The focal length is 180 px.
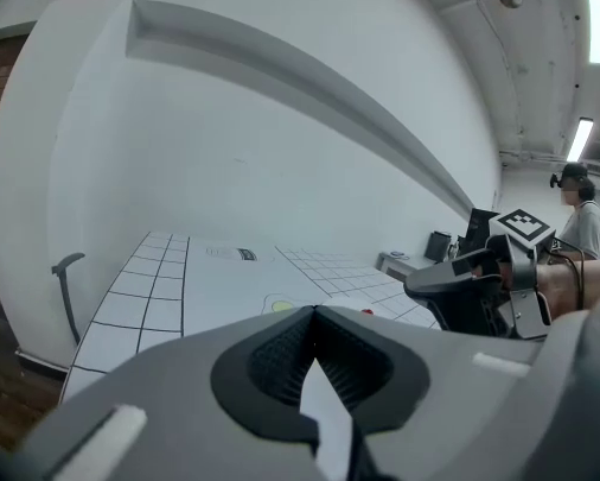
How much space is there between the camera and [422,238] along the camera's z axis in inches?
52.33

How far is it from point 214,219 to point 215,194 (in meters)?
0.090

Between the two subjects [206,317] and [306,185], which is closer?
[206,317]

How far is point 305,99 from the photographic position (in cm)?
59.8

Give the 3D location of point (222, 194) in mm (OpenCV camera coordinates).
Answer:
(-280, -161, 606)

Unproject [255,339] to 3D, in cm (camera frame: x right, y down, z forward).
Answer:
(-2.0, 4.4, 7.5)

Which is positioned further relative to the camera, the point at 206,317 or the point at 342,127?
the point at 342,127

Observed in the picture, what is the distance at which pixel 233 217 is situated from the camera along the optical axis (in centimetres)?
64.9

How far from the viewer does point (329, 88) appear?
23.04 inches

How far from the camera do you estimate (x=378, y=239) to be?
1.054 meters

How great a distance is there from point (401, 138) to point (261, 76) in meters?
0.785

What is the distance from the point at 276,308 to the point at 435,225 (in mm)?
1702

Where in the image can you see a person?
[586,217]

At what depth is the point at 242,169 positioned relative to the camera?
606 millimetres

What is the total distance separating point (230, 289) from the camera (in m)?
0.327

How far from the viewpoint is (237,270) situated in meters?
0.407

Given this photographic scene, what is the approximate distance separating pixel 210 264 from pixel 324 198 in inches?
22.17
